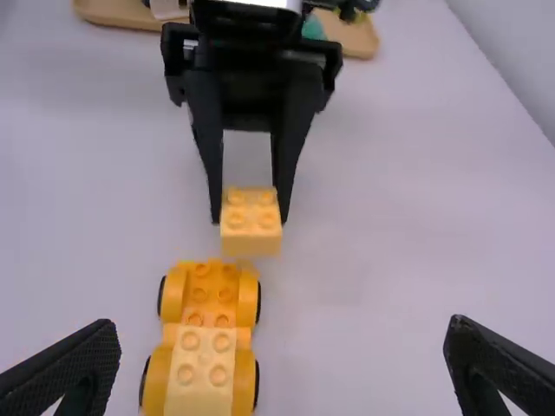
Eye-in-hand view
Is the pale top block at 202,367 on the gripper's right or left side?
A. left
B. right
A

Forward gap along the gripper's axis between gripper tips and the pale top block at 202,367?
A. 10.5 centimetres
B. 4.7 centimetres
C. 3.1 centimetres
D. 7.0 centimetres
B

